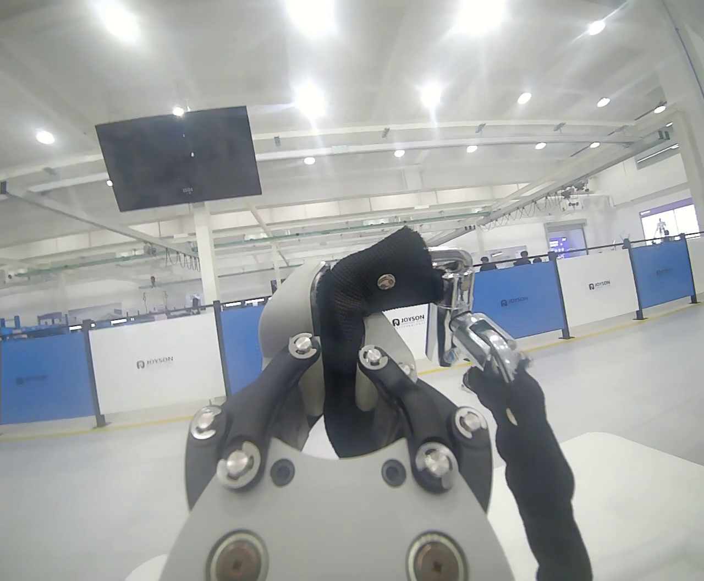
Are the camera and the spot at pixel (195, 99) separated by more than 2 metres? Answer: Yes.
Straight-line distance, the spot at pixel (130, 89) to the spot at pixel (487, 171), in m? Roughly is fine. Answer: The distance is about 8.15 metres.
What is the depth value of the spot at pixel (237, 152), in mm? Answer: 2910 millimetres from the camera.
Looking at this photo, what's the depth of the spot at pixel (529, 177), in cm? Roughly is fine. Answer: 717 centimetres or so.
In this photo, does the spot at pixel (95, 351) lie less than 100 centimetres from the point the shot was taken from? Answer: No.
